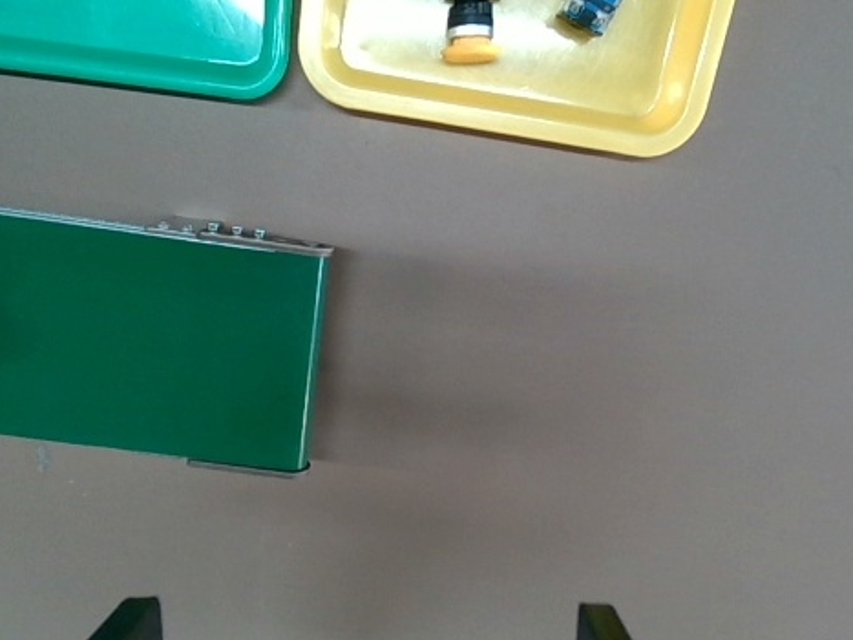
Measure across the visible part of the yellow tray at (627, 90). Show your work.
True size ≈ 26.7 cm
Edge pixels: (300, 39), (722, 39)
Apparent size = 722 − 300 = 422 px
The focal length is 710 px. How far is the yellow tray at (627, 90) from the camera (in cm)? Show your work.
Distance from the camera = focal length × true size / apparent size = 710 × 26.7 / 422 = 44.9 cm
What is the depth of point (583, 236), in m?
0.507
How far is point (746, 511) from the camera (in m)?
0.578
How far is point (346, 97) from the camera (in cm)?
45.4
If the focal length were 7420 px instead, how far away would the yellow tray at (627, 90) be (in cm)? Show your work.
Distance from the camera = focal length × true size / apparent size = 7420 × 26.7 / 422 = 469.5 cm
